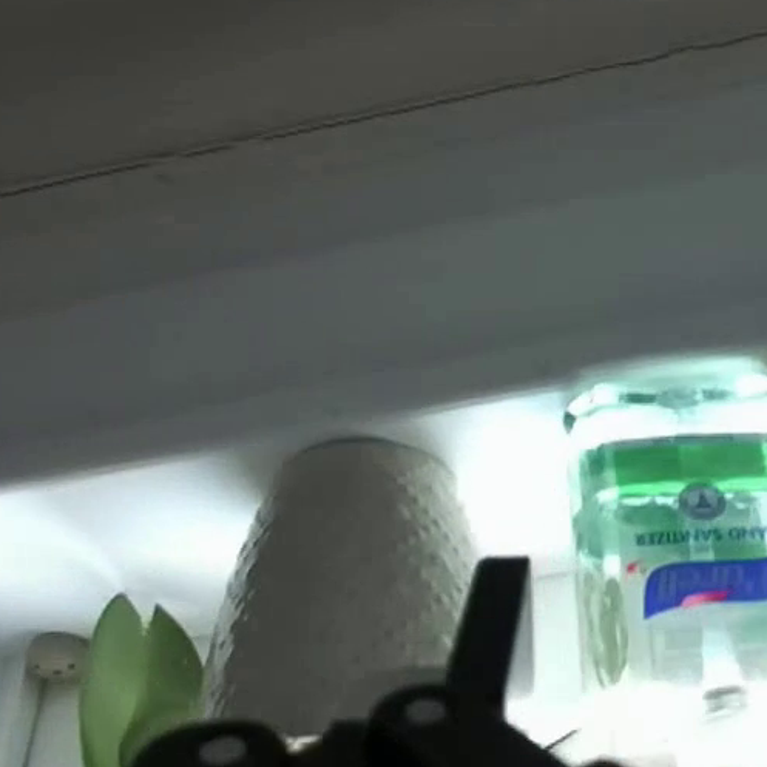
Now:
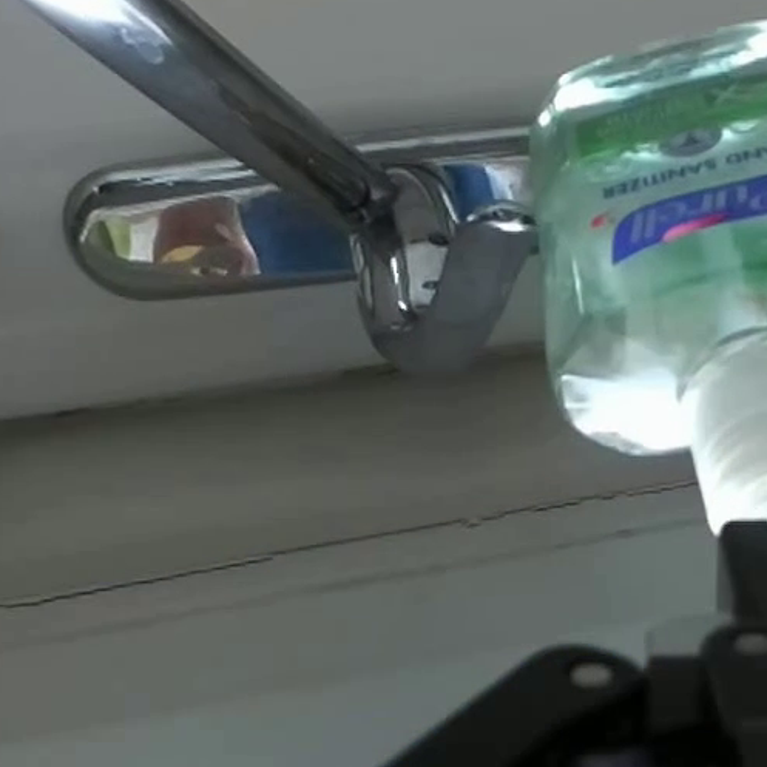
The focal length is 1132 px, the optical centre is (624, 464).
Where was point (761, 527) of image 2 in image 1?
moved
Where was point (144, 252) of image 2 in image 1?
out of view
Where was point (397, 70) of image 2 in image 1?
out of view
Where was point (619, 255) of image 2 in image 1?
moved
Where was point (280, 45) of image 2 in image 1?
out of view
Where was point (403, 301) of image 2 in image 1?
out of view
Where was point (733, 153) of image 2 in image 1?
moved
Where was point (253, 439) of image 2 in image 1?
out of view
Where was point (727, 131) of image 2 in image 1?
moved
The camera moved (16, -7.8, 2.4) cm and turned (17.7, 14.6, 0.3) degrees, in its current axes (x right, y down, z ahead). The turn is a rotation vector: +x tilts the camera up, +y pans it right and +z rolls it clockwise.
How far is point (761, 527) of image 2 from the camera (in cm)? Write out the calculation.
In image 1: it moved, so can't triangulate
Estimated depth ≈ 16.1 cm
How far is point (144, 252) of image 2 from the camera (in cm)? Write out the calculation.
In image 1: out of view, so can't triangulate
Estimated depth ≈ 45.9 cm
